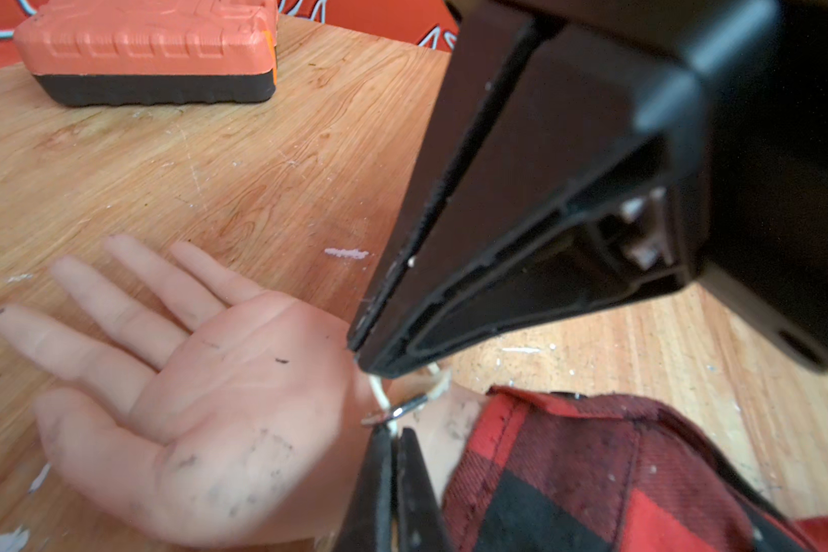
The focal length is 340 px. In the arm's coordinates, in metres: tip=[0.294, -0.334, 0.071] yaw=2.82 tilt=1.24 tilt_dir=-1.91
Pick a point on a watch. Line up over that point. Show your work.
Watch: pixel (398, 409)
Where the gripper would land: (385, 494)
Error right in the image ≈ 0.001 m
Error up in the image ≈ 0.009 m
Image right, in the arm's axes = (cos(yaw), sin(yaw)) = (cos(2.82), sin(2.82)) = (-0.949, 0.316)
Image up, in the arm's axes = (-sin(yaw), cos(yaw)) = (-0.316, -0.949)
Move = error right * image right + error up * image up = 0.001 * (-0.949, 0.316) + 0.009 * (-0.316, -0.949) = (-0.004, -0.008) m
Goal = tip + move = (0.294, -0.334) + (-0.004, -0.008) = (0.290, -0.342) m
Length of the move = sqrt((-0.004)^2 + (-0.008)^2) = 0.009 m
Lined up before the move (within 0.02 m)? 0.009 < 0.02, so yes
